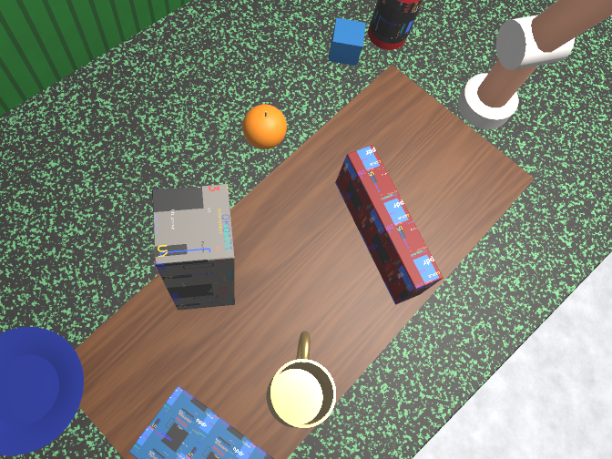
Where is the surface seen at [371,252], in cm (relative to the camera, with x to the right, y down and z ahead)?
(8.6, 3.1, 72.1)

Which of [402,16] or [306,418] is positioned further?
[402,16]

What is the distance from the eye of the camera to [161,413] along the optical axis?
59.7cm

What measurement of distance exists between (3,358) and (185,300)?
0.23 meters

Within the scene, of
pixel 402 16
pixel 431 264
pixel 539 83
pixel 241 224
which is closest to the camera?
pixel 431 264

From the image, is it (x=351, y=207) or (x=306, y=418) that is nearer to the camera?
(x=306, y=418)

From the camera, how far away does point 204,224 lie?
49.7cm

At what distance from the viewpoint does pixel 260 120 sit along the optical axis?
71.4 centimetres

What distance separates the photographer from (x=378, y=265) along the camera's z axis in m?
0.71

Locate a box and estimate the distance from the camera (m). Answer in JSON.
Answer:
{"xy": [386, 226], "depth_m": 0.649}

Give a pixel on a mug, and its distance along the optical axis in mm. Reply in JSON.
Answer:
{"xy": [301, 390], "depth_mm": 650}

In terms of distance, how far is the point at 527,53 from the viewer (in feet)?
2.18

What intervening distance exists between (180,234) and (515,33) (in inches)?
18.90

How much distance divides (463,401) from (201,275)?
0.37 m

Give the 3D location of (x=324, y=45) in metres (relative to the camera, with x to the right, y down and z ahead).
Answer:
(0.028, -0.288, 0.839)

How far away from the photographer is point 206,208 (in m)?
0.50

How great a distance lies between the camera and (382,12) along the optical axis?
0.79 meters

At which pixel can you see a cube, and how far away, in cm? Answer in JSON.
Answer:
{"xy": [347, 41], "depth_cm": 79.0}

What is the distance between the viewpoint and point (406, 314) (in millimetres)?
704

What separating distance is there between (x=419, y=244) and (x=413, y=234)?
0.54 inches
